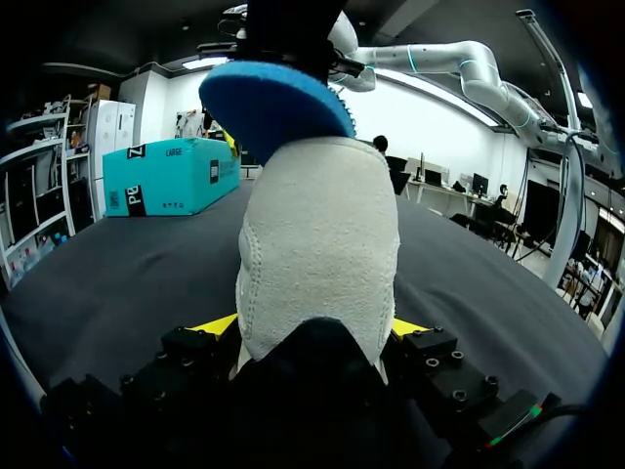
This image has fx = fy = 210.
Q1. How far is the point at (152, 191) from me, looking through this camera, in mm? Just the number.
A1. 323

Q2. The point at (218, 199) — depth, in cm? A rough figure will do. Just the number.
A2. 50

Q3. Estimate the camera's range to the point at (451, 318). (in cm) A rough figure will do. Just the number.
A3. 15

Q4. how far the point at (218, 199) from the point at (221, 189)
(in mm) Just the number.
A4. 35

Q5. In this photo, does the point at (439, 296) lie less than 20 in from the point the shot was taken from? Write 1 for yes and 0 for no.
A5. 1

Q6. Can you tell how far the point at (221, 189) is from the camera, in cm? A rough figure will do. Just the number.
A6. 51

